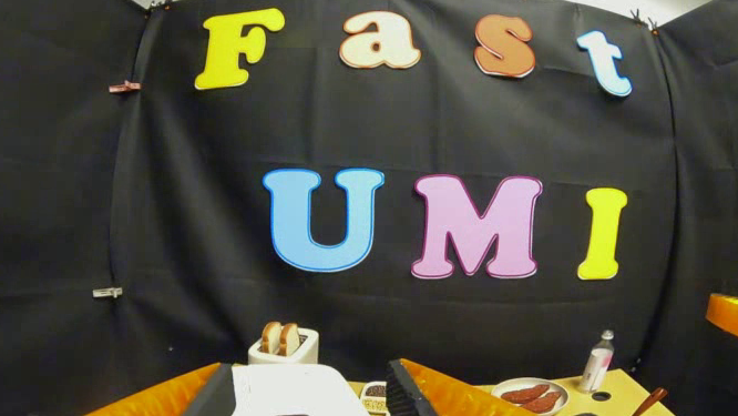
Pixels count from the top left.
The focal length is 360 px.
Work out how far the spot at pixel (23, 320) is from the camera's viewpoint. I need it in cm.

I'd estimate 52.0 cm.

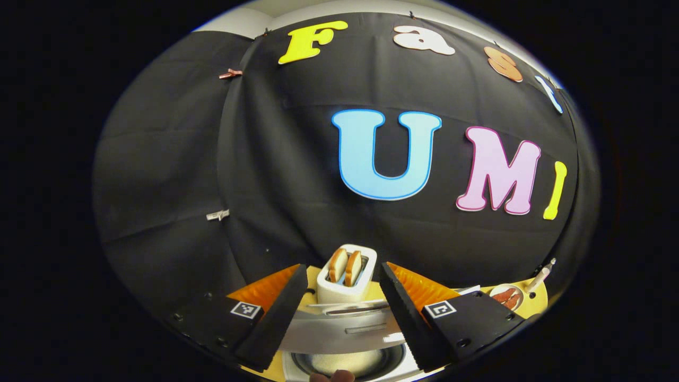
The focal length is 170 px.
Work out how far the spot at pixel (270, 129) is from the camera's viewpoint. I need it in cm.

I'd estimate 52.4 cm.

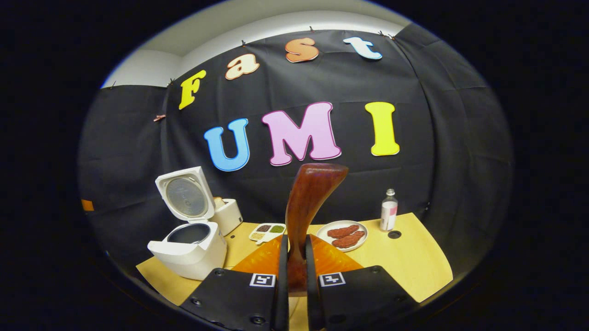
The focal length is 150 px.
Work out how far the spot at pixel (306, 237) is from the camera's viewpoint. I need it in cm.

I'd estimate 12.1 cm.

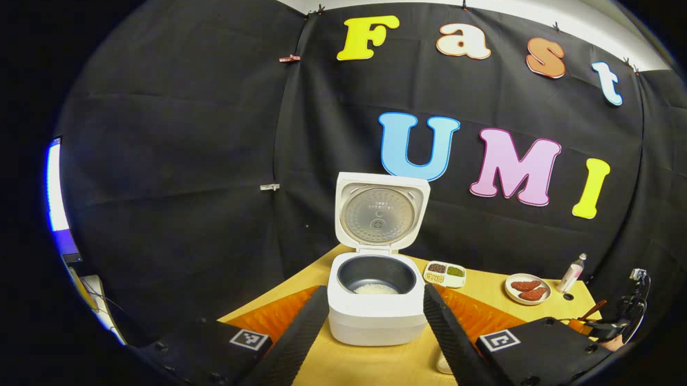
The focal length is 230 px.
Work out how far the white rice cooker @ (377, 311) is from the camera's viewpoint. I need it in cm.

I'd estimate 35.5 cm.

